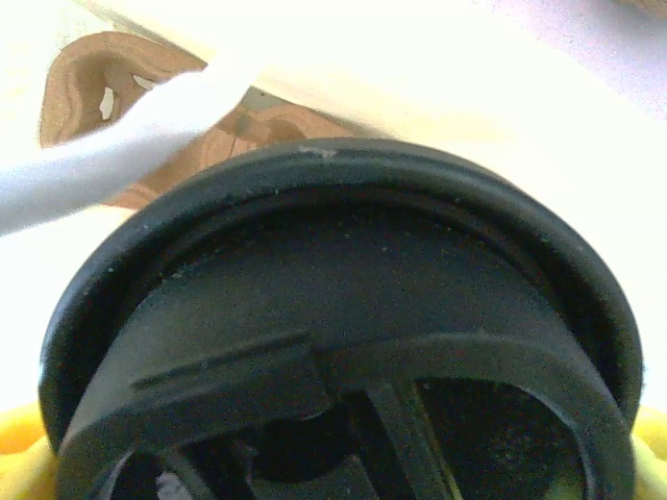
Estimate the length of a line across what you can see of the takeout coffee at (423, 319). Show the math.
Actual span ~ 10.2 cm
Opposite edges: (51, 319), (634, 319)
Span in pixels = 634 - 51 = 583 px
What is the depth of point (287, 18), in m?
0.294
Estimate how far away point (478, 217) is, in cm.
7.0
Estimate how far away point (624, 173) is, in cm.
35.0
